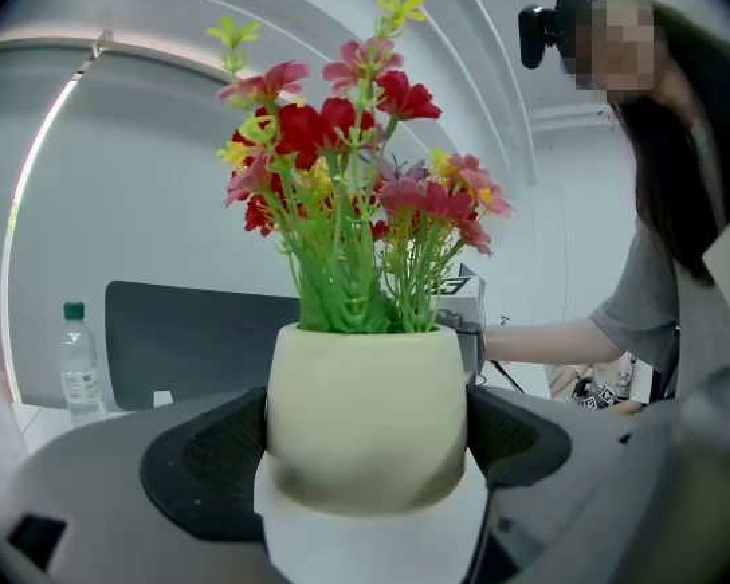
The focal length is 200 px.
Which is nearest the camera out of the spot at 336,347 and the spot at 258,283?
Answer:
The spot at 336,347.
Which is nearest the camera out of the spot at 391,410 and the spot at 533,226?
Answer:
The spot at 391,410.
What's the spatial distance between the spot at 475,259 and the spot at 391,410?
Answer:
1.89 meters.
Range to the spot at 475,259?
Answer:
1.65 meters.
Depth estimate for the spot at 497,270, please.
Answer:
1.55 meters.
